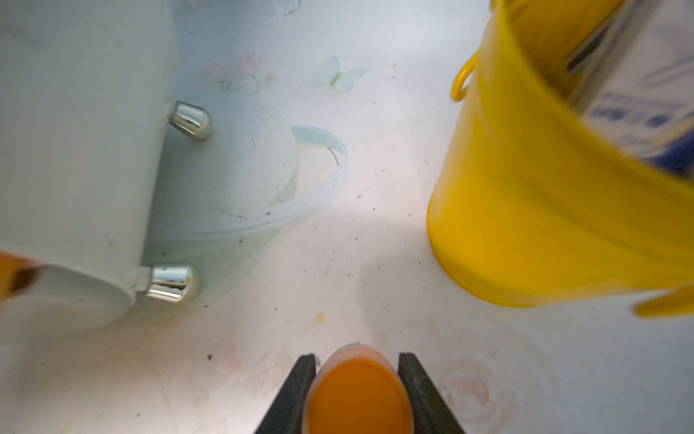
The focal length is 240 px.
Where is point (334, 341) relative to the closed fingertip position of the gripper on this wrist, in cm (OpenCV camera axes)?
(-1.0, 1.5, 5.1)

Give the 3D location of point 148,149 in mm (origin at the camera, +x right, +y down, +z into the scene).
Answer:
(-107, -37, 128)

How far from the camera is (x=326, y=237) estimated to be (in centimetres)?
17.0

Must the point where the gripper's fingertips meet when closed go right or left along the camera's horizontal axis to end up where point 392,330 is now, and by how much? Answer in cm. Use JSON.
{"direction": "right", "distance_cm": 2.4}

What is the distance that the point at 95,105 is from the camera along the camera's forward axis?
97 mm

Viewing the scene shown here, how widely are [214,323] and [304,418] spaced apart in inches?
4.66

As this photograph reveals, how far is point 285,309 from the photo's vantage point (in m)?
0.157

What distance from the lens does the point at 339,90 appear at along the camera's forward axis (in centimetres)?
21.4

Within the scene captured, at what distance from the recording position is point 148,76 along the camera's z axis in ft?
0.424

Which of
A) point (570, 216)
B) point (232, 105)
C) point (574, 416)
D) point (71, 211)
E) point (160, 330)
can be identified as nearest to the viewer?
point (570, 216)

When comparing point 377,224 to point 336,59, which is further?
point 336,59

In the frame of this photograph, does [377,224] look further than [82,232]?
Yes

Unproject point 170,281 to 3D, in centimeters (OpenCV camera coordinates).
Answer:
(-11.3, 3.3, 15.2)

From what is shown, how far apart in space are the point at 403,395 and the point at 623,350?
0.139 metres

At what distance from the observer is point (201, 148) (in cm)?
21.3

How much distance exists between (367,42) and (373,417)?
267 millimetres

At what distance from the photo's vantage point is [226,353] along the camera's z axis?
15.3cm

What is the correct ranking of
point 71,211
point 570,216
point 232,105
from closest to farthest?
1. point 570,216
2. point 71,211
3. point 232,105

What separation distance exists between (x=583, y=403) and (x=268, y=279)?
0.184 metres

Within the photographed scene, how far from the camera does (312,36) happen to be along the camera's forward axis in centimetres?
24.4

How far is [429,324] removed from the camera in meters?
0.143

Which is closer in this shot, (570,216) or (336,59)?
(570,216)

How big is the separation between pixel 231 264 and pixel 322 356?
0.284 ft

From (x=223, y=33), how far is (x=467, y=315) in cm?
34.5

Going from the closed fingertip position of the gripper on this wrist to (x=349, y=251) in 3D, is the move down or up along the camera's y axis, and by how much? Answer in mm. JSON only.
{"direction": "up", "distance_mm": 34}

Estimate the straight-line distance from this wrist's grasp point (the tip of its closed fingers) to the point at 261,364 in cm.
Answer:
8.1

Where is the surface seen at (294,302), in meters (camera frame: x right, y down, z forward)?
(-0.036, 0.047, 0.157)
